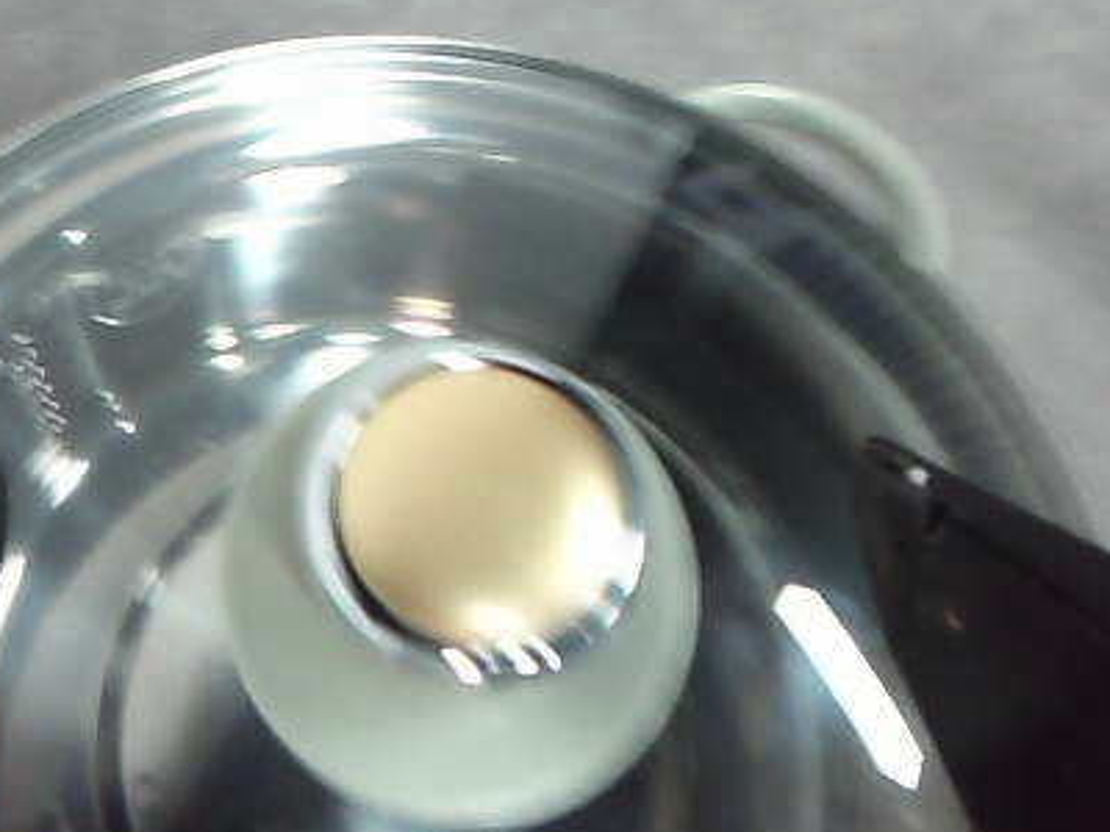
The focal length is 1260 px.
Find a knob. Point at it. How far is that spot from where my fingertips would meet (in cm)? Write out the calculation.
Where the fingertips would meet: pixel (430, 486), depth ≈ 13.3 cm
Knob: pixel (464, 608), depth ≈ 16.4 cm
Forward = object depth - fingertip depth = 16.4 - 13.3 = 3.1 cm
Right of the fingertips ≈ 0.4 cm
Down from the fingertips ≈ 2.2 cm
Distance = √(forward² + right² + down²) = √(3.1² + 0.4² + 2.2²) = 3.8 cm
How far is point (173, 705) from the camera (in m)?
0.302
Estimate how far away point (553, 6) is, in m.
0.465
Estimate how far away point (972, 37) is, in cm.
47.7
